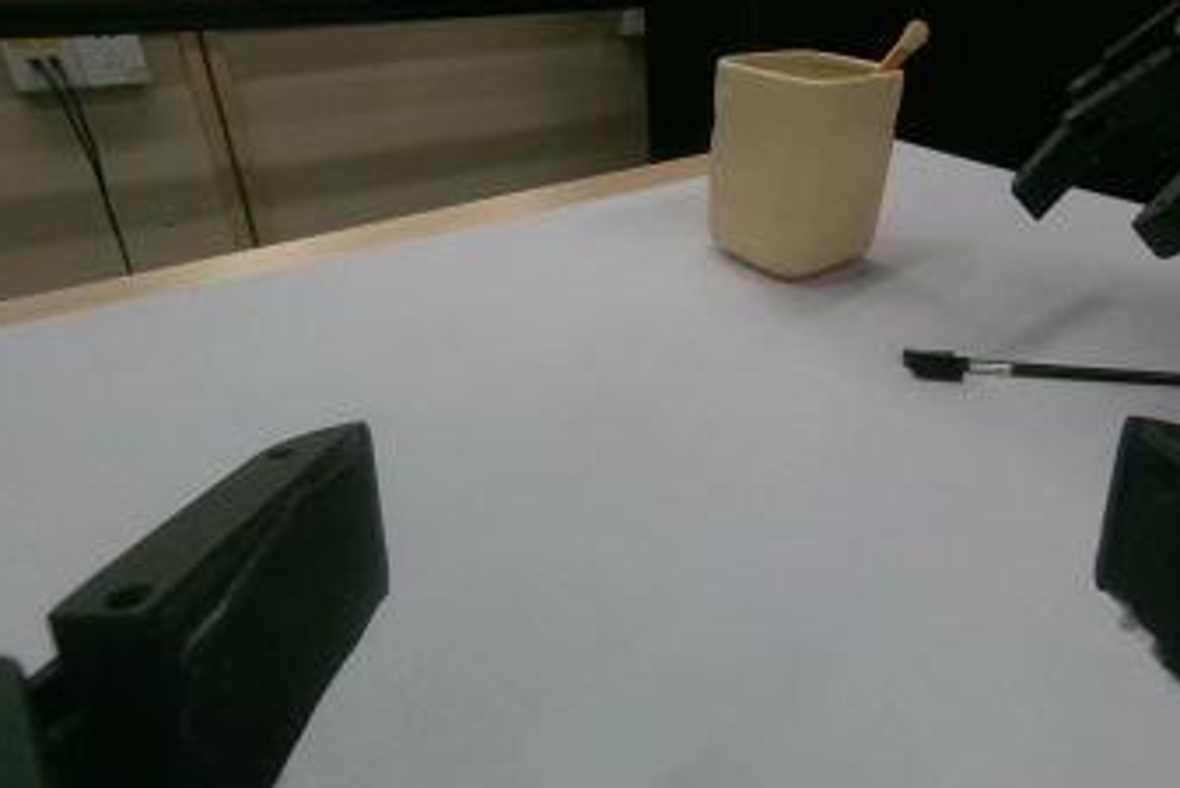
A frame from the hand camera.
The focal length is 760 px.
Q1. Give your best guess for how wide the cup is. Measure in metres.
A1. Side to side, the width of the cup is about 0.098m.

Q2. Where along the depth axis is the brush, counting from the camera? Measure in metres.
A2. As far as I can tell, the brush is 0.357m from the camera.

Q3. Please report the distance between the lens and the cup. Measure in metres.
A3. In camera coordinates, the cup has a depth of 0.395m.

